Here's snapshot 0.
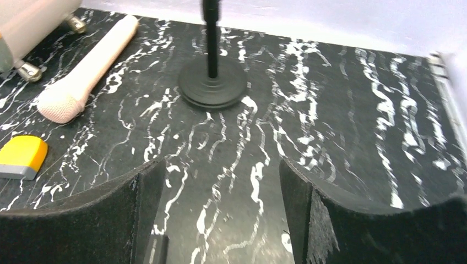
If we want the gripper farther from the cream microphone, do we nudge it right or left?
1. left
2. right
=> 2
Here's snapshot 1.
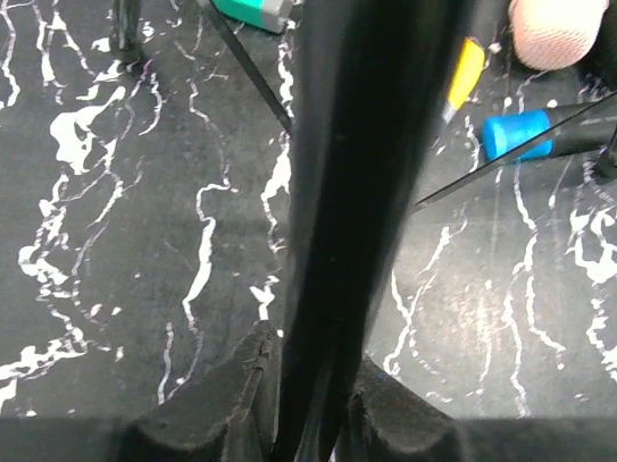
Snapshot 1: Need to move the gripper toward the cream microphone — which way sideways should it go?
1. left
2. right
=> 2
